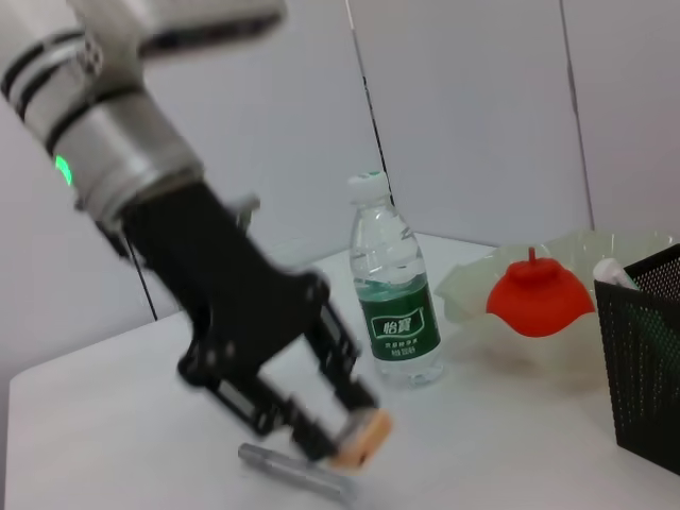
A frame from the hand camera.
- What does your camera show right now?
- A robot arm with a black gripper is over a white table that holds a water bottle, a pale wavy-edged plate with a red object in it, and a black mesh container.
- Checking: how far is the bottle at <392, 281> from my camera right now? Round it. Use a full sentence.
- The estimated depth of the bottle at <392, 281> from the camera is 20 inches.
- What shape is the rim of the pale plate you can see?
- Its rim is wavy.
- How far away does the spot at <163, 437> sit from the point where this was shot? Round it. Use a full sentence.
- The range from the camera to the spot at <163, 437> is 22 inches.
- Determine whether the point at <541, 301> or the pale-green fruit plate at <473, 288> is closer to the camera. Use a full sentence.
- Checking the point at <541, 301> against the pale-green fruit plate at <473, 288>, the one with less depth is the point at <541, 301>.
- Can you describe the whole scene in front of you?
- A blurry robotic arm with a black gripper reaches down over a white table, with a small orange-tan piece at its tip and a grey stick-like object lying beneath it. Behind it stands a clear water bottle with a green label, and to the right are a pale plate with a red object in it and a black mesh container. Pale panels with dark seams form the background.
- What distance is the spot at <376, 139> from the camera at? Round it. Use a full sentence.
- The spot at <376, 139> has a depth from the camera of 41 inches.
